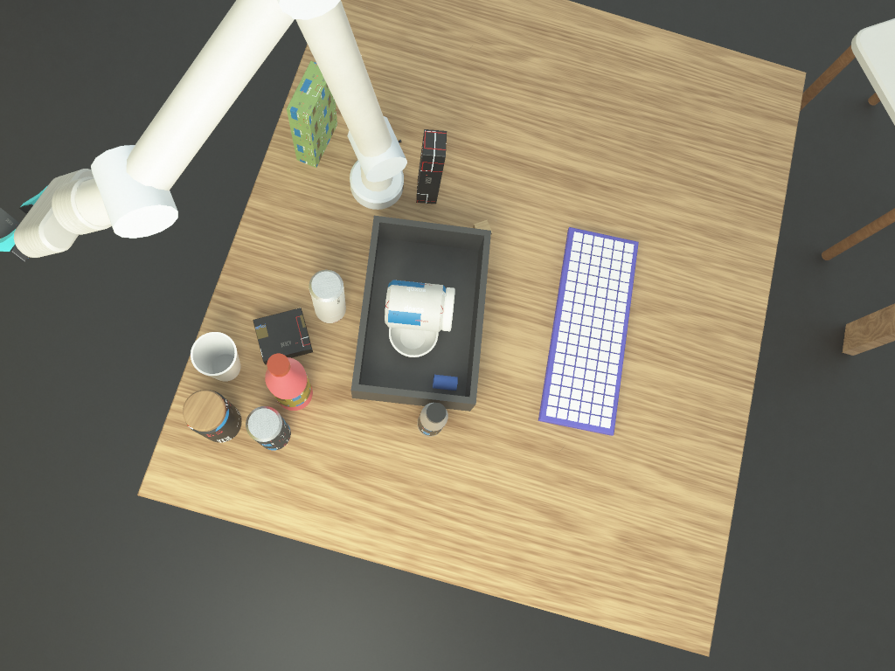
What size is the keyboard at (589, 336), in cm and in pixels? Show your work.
True span: about 35.3 cm
Endpoints: (576, 427), (605, 235)
Span in pixels = sqrt((605 - 576)^2 + (427 - 235)^2) = 194 px
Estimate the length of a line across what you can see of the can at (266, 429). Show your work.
True span: about 5.0 cm
Endpoints: (256, 440), (280, 416)
Span in pixels = sqrt((280 - 256)^2 + (440 - 416)^2) = 34 px
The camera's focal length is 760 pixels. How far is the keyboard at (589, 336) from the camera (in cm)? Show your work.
Distance from the camera = focal length * true span / span in pixels = 760 * 35.3 / 194 = 138.3 cm
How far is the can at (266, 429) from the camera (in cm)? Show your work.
Distance from the camera = focal length * true span / span in pixels = 760 * 5.0 / 34 = 111.8 cm
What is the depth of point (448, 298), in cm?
121.2
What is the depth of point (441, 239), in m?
1.32
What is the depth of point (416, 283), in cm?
122.9
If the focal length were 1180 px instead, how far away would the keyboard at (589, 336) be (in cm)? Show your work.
Distance from the camera = focal length * true span / span in pixels = 1180 * 35.3 / 194 = 214.7 cm
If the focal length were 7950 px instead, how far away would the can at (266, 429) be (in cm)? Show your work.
Distance from the camera = focal length * true span / span in pixels = 7950 * 5.0 / 34 = 1169.1 cm
